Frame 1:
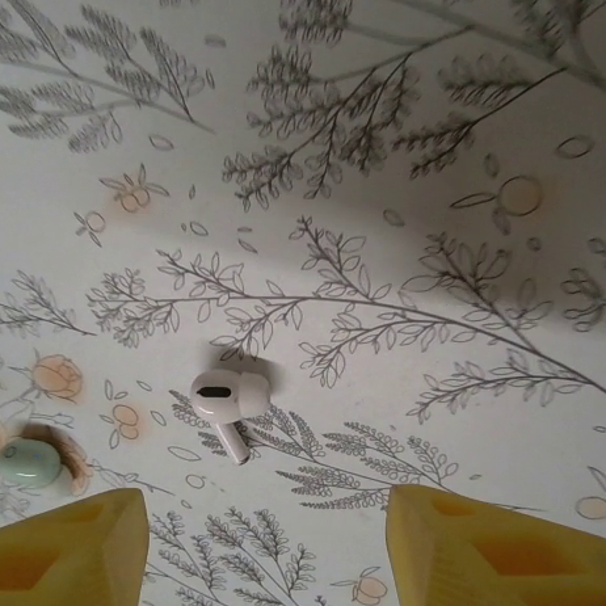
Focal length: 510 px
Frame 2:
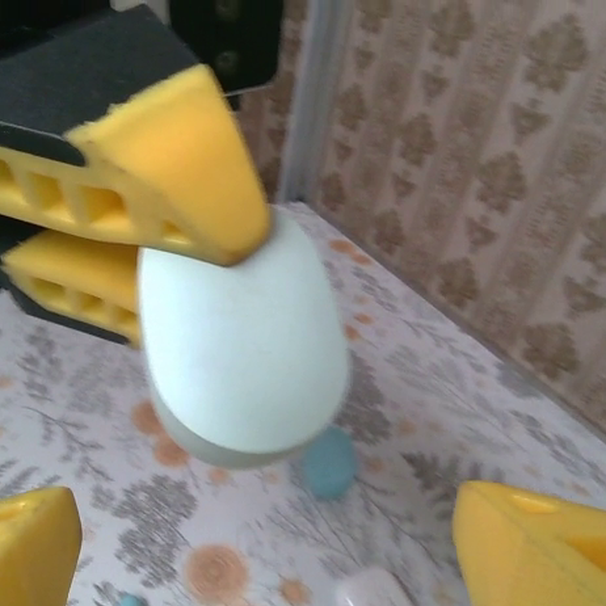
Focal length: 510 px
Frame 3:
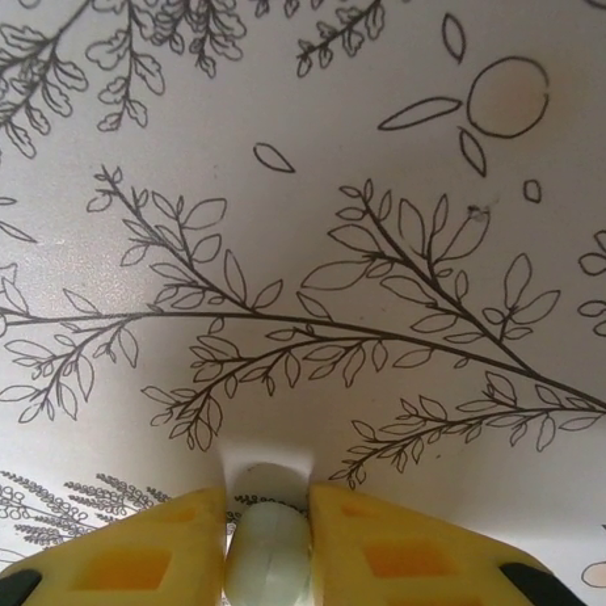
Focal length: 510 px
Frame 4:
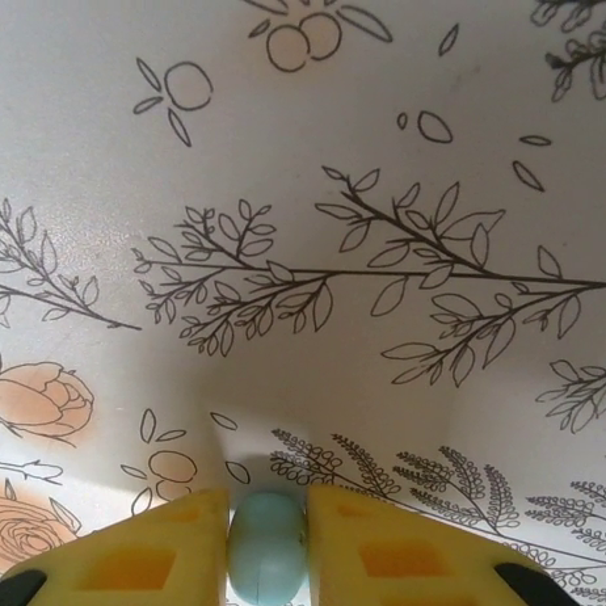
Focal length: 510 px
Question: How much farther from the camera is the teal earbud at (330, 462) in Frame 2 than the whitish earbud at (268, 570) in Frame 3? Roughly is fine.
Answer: 32 centimeters.

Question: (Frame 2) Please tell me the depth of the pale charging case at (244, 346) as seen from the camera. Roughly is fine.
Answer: About 10 centimeters.

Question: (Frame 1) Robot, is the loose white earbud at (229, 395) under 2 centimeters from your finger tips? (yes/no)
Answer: No.

